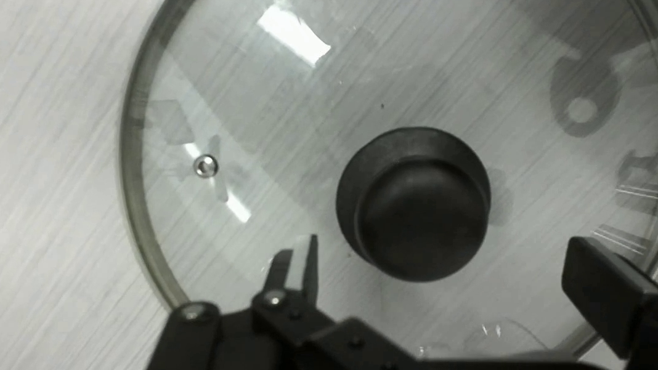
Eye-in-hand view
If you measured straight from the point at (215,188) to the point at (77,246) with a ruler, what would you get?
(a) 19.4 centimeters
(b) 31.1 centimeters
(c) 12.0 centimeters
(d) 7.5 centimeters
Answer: d
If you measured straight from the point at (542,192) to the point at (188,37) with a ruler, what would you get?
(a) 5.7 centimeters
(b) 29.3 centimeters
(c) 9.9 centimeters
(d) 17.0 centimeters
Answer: d
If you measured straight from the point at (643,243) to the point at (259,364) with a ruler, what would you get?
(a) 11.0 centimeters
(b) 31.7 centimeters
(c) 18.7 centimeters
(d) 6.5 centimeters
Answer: c
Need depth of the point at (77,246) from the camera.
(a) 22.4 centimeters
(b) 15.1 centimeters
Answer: a
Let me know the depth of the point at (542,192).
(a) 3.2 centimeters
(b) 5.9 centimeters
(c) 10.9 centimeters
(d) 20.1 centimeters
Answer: d
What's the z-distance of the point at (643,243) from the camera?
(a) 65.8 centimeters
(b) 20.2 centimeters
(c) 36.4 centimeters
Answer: b
